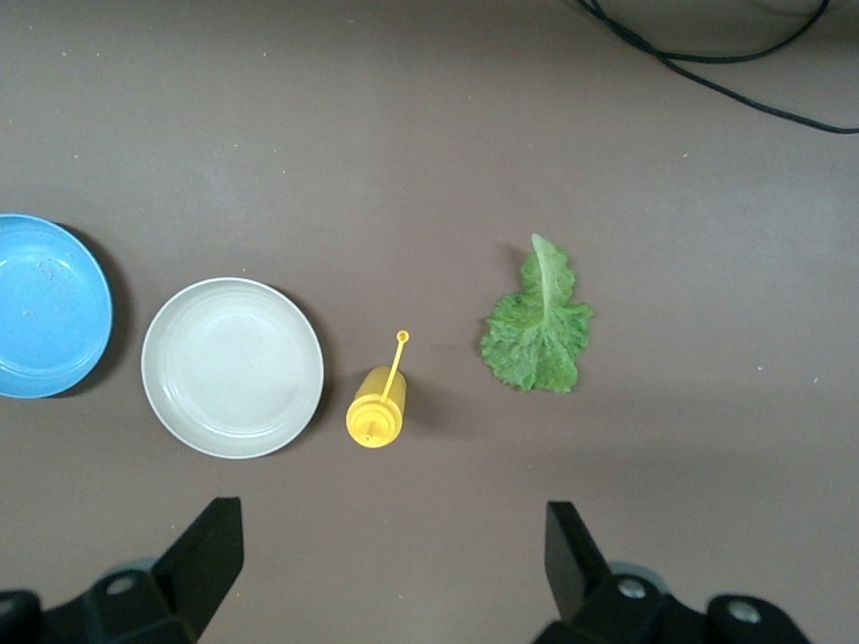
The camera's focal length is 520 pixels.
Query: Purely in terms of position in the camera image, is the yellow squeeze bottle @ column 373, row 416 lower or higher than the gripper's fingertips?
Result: higher
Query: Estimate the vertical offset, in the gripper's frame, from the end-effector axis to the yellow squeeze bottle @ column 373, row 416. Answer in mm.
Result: down 48 millimeters
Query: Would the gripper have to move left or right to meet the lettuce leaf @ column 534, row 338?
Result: right
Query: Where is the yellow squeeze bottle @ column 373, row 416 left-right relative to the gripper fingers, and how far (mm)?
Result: left 36 millimeters
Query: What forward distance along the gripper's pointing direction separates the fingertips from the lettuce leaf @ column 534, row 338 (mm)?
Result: approximately 393 millimeters
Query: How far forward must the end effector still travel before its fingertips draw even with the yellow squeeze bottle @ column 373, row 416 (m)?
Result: approximately 0.264 meters
